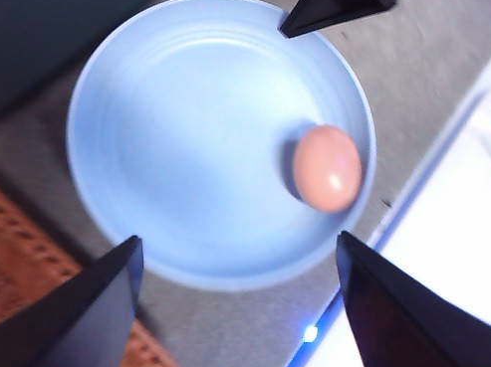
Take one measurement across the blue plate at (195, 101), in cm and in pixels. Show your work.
Actual size ≈ 23.3 cm
Edges: (89, 59), (352, 226)
Size in the image = √((352 - 89)² + (226 - 59)²) = 312 px
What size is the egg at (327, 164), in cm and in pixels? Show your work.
Actual size ≈ 6.4 cm
Edges: (327, 125), (327, 212)
Size in the image = 212 - 125 = 87 px
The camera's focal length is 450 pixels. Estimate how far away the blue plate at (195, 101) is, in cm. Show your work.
Distance from the camera = focal length · actual size / size in the image = 450 · 23.3 / 312 = 33.6 cm
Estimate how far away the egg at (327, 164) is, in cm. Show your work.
Distance from the camera = focal length · actual size / size in the image = 450 · 6.4 / 87 = 33.1 cm
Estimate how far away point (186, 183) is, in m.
0.351
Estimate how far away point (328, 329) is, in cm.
34.9
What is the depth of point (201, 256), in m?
0.340
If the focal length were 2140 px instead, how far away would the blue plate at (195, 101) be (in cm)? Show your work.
Distance from the camera = focal length · actual size / size in the image = 2140 · 23.3 / 312 = 159.8 cm
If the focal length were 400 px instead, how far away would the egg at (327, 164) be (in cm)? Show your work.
Distance from the camera = focal length · actual size / size in the image = 400 · 6.4 / 87 = 29.4 cm
